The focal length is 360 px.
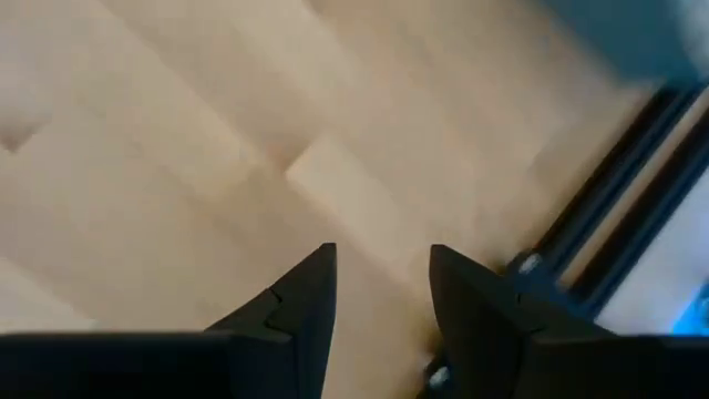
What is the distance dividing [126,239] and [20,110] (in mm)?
91

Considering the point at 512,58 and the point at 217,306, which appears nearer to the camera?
the point at 217,306

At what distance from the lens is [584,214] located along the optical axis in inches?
11.45

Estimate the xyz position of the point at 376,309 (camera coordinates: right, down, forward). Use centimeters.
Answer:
(1.7, 8.1, 26.0)

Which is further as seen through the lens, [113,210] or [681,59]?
[681,59]

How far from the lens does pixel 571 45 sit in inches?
11.49

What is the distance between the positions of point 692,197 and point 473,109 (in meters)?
0.221

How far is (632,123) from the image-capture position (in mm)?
315

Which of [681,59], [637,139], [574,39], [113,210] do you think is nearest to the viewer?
[113,210]

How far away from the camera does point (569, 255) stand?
283 millimetres

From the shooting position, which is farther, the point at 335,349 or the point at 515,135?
the point at 515,135

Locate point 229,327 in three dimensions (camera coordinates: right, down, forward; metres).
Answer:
(-0.020, 0.021, 0.059)

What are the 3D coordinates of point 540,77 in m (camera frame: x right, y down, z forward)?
(0.152, -0.097, 0.289)

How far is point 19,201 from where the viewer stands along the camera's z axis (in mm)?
201

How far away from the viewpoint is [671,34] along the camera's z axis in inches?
8.91

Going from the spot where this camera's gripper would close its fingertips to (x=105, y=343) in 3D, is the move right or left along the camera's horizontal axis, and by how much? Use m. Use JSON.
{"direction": "left", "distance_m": 0.034}

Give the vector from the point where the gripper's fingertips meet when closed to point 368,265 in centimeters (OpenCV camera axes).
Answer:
(0.1, 3.0, 14.8)

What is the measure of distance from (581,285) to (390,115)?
208mm

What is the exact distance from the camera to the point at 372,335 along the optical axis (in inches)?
10.26

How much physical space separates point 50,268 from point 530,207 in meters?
0.332

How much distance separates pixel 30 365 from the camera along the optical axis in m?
0.033

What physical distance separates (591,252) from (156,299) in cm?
32.8

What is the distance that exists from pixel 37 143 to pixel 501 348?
0.254 metres

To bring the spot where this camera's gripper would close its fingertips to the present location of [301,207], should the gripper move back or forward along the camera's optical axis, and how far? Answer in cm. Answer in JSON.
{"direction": "forward", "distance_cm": 13.4}

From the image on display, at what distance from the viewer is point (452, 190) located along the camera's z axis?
0.895 ft

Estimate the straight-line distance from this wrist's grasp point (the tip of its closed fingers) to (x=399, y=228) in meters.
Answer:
0.155

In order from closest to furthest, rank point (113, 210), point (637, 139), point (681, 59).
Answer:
point (113, 210)
point (681, 59)
point (637, 139)
